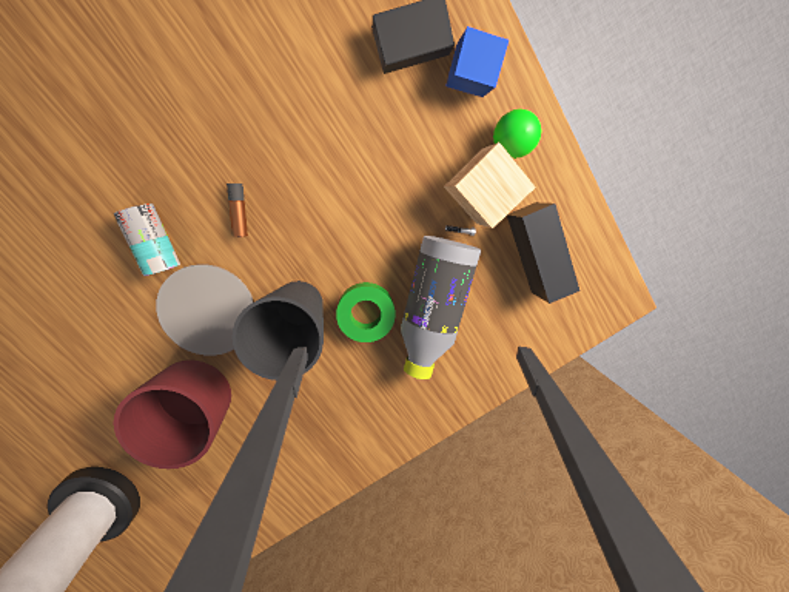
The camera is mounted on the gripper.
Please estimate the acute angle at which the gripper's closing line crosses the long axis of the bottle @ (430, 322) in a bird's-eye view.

~77 degrees.

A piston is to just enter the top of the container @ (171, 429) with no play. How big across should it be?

~82mm.

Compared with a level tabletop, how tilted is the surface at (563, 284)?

~0 degrees.

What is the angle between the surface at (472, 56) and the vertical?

~90 degrees.

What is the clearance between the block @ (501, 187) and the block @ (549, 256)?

~15mm.

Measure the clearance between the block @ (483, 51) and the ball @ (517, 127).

~24mm.

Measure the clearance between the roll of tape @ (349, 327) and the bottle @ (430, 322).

~8mm.

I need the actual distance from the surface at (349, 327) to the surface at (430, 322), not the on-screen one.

~89mm.

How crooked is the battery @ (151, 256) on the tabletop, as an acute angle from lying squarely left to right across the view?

~74 degrees.

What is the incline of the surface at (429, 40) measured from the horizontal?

~0 degrees.

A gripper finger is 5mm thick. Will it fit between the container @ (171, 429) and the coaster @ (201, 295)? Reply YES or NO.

YES.

